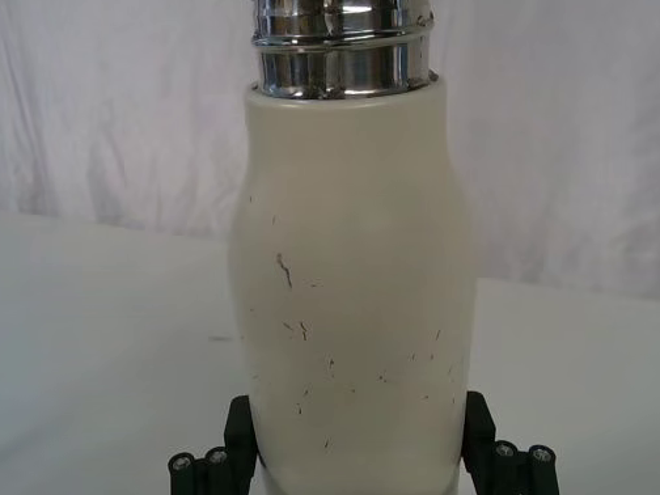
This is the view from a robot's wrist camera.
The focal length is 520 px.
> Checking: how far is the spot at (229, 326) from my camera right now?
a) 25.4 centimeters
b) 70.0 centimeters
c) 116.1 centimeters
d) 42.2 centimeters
d)
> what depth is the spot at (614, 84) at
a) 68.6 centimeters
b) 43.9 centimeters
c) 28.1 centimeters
b)
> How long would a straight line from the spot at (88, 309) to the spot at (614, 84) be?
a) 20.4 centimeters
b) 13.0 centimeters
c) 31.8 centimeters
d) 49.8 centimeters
d)
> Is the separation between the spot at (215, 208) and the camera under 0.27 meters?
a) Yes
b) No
b)
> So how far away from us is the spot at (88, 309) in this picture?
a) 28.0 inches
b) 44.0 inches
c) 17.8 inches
c)
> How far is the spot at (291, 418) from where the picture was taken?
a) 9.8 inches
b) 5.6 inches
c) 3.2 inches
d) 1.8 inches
b)
